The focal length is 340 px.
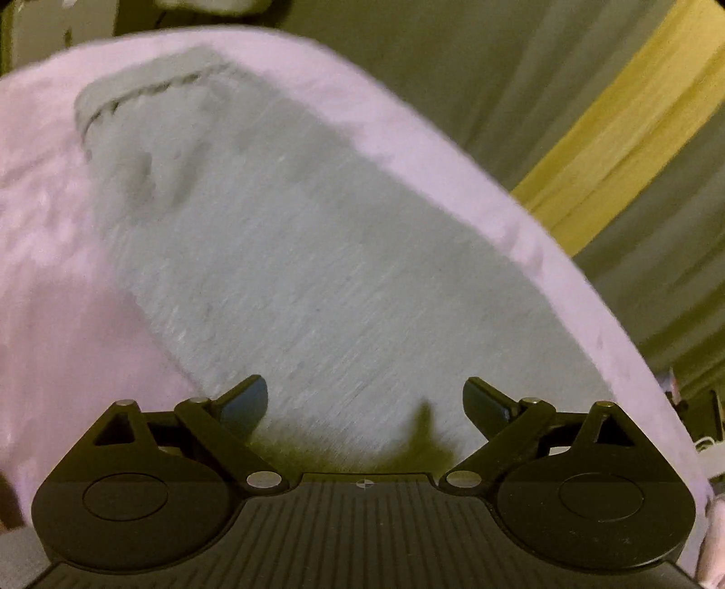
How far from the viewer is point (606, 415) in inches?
3.02

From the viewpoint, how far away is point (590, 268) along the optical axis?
1126 mm

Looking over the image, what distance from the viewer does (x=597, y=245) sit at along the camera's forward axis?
1066 mm

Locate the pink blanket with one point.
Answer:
[55, 317]

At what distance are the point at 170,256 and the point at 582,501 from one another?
0.221 m

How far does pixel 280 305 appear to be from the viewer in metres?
0.203

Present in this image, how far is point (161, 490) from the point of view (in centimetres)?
5.0

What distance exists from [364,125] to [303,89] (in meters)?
0.091

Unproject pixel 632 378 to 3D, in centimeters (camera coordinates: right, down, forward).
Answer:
(43.7, 13.1, 43.9)

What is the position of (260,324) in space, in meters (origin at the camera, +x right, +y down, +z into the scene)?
(-0.066, 0.013, 0.190)

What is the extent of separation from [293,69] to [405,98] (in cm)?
95.0

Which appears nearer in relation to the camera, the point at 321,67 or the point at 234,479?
the point at 234,479

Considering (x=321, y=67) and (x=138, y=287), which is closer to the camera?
(x=138, y=287)

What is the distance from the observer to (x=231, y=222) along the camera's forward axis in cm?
21.5

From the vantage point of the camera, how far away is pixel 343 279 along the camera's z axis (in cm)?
23.7

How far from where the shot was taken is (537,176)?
1070 millimetres

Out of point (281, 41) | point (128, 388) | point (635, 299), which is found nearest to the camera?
point (128, 388)

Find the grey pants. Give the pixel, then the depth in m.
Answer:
[290, 254], 0.226 m

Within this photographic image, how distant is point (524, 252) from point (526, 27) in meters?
0.960
